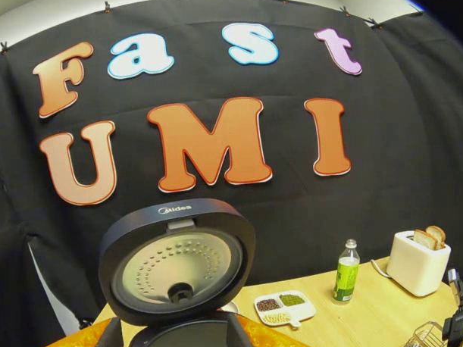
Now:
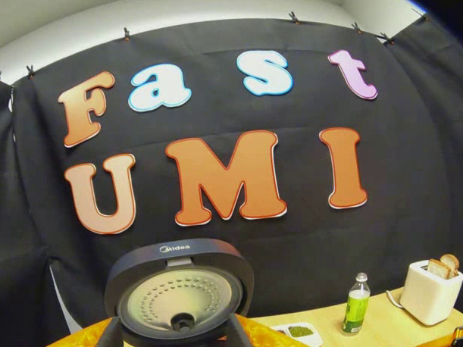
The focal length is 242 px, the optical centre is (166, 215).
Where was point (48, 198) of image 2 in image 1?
[23, 171]
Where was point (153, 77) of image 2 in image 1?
[134, 46]
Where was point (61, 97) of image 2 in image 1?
[35, 69]
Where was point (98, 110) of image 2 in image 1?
[76, 80]
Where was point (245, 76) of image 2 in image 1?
[230, 45]
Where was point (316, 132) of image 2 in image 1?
[301, 101]
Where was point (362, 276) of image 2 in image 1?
[351, 242]
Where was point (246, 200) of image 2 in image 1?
[231, 165]
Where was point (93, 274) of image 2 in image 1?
[74, 249]
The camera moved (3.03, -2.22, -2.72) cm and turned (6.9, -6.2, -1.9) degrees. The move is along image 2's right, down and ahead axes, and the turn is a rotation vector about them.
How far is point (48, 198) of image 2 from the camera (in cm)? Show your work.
Match in image 1: (23, 171)
Lens distortion: too large to triangulate
Depth: about 99.0 cm
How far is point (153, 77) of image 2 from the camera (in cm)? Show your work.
Match in image 1: (134, 46)
Lens distortion: too large to triangulate
Depth: about 79.6 cm
